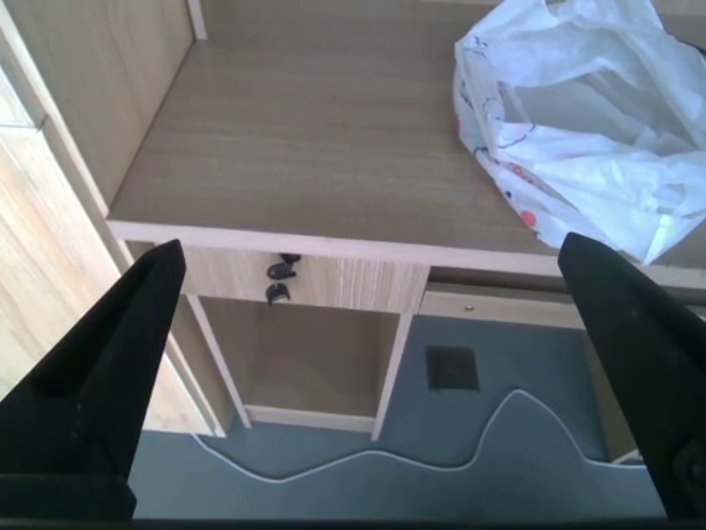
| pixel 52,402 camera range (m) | 0.077 |
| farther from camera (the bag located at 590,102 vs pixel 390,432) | pixel 390,432 |
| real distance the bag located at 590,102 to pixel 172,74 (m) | 0.505 |
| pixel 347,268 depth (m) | 0.519 |
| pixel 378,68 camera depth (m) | 0.637 |
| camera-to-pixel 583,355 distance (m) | 1.201 |
